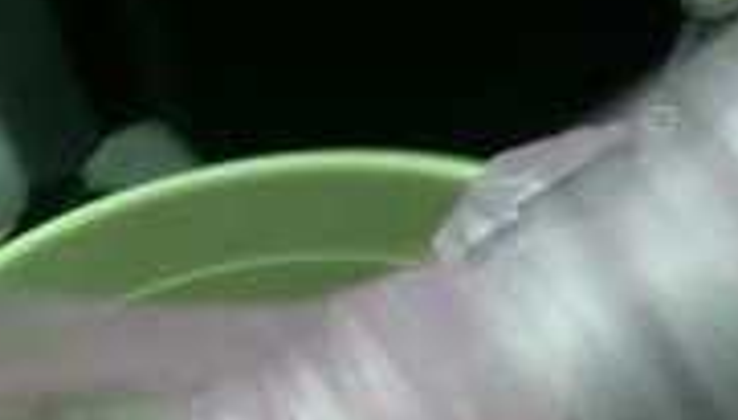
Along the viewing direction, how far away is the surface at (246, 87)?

53.0in

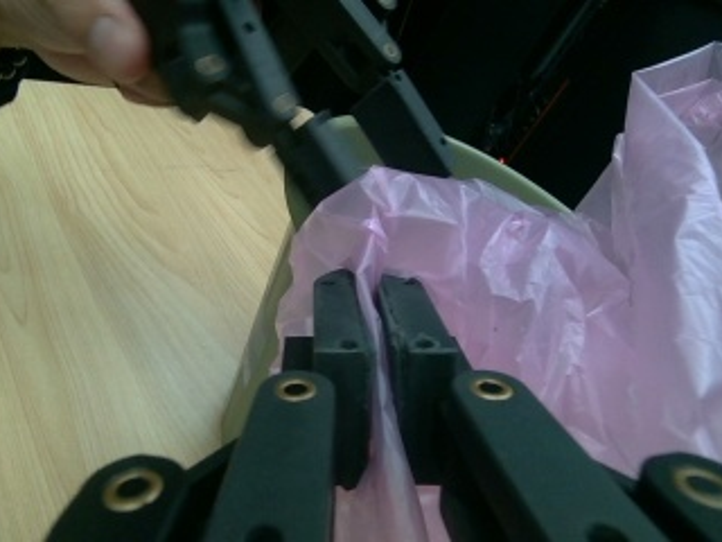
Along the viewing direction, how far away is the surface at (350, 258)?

4.3in

